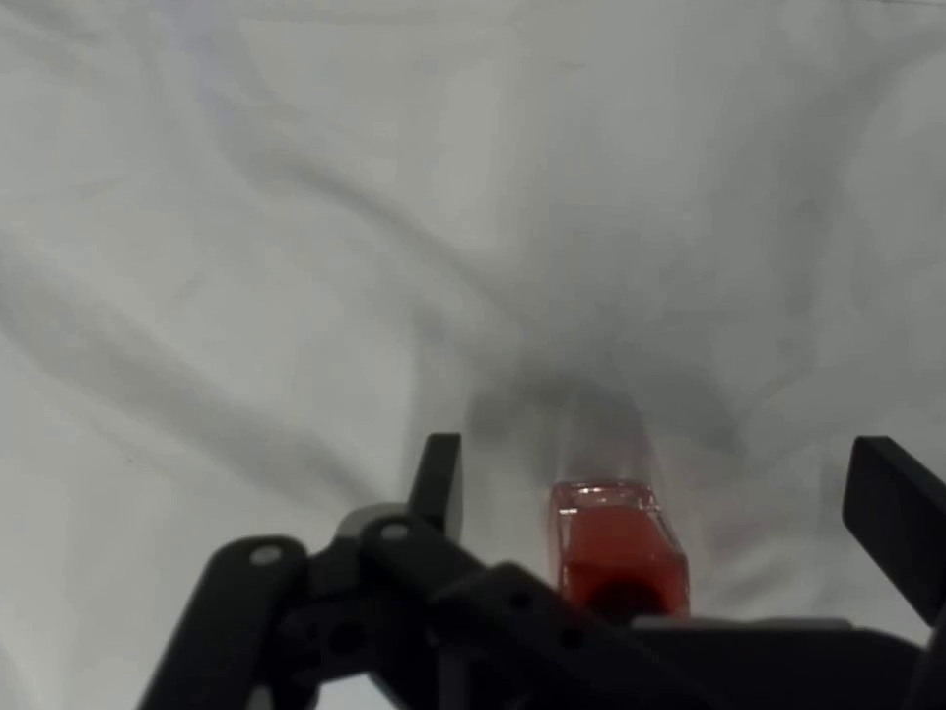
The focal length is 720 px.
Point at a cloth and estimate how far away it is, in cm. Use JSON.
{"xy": [296, 228], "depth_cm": 17.9}
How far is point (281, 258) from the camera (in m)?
0.180
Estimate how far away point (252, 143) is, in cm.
17.5
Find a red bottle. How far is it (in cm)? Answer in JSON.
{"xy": [620, 563], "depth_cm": 15.3}
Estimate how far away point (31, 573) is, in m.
0.196
